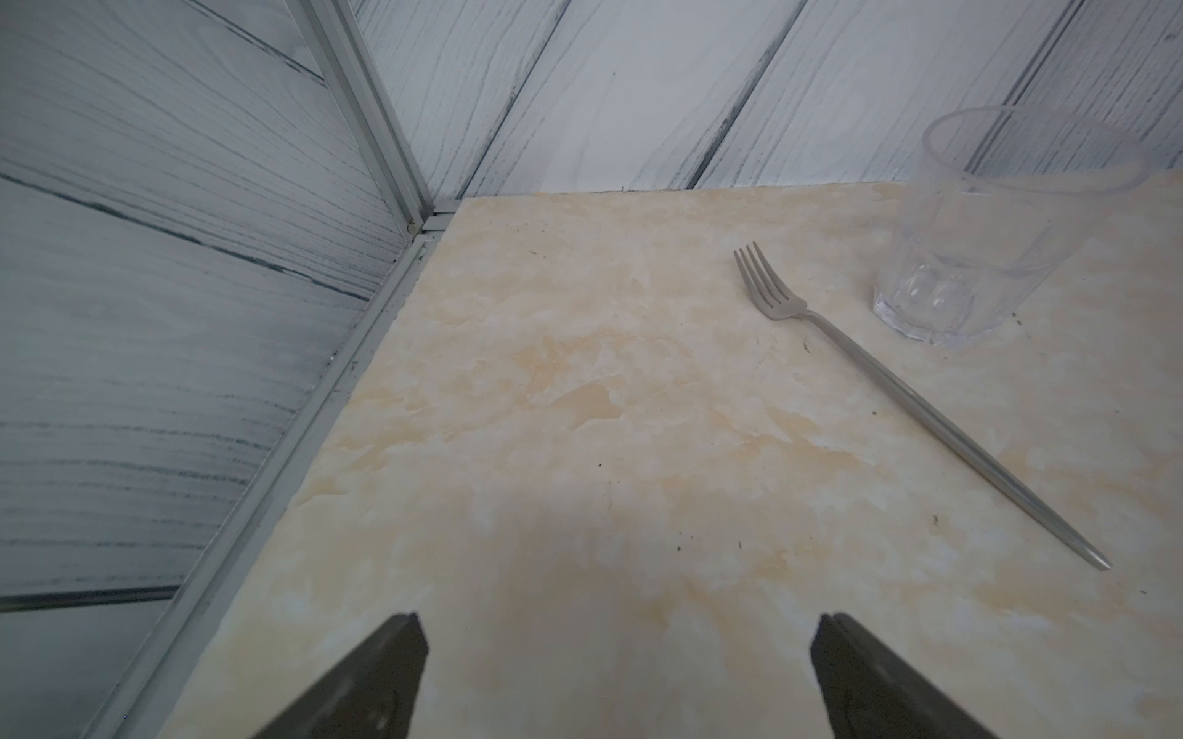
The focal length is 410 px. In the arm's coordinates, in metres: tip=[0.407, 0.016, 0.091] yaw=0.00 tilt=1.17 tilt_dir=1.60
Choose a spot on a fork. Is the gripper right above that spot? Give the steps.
Fork: pixel (770, 294)
Spot straight below the gripper: (615, 669)
Gap right in the picture ≈ 0.105 m
Gap up in the picture ≈ 0.185 m
Picture right, in the arm's axes = (cos(yaw), sin(yaw)) = (cos(0.00), sin(0.00)) = (1.000, 0.000)
Picture up, in the arm's axes = (-sin(yaw), cos(yaw)) = (0.000, 1.000)
Move = gap right × picture right + gap up × picture up = 0.105 × (1.000, 0.000) + 0.185 × (0.000, 1.000) = (0.105, 0.185) m
Goal = tip + move = (0.407, 0.016) + (0.105, 0.185) = (0.512, 0.201) m
Length of the move = √(0.105² + 0.185²) = 0.213 m
Lined up (within 0.02 m)? 0.213 ≥ 0.02, so no
